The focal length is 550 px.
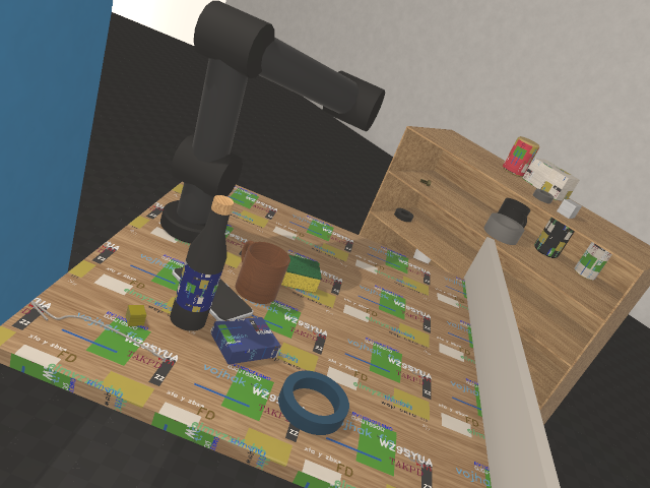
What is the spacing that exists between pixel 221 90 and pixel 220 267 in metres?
0.331

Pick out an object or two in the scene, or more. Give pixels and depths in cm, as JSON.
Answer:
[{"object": "bottle", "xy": [202, 269], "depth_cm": 84.8}, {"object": "mug", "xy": [261, 276], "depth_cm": 100.6}]

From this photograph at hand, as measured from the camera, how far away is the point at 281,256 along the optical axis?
1.066 meters

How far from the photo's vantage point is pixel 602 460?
6.721 feet

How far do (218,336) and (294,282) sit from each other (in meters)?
0.257

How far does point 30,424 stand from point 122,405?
788mm

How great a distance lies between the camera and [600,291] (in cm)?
162.9

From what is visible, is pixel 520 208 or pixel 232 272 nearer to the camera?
pixel 232 272

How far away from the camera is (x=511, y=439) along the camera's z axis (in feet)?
2.772

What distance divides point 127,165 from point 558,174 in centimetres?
197.3

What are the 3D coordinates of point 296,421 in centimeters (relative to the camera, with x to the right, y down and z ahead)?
(-4.2, 25.8, 80.6)

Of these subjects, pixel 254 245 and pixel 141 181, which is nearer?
pixel 254 245

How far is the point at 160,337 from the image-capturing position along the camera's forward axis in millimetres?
870

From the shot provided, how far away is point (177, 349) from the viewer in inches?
33.84

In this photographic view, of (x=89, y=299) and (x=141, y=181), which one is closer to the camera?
(x=89, y=299)

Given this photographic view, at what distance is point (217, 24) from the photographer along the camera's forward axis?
92.2 centimetres

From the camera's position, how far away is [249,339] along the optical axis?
0.897m

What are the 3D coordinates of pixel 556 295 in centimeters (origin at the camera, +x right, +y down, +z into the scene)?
(76.0, 16.9, 182.2)
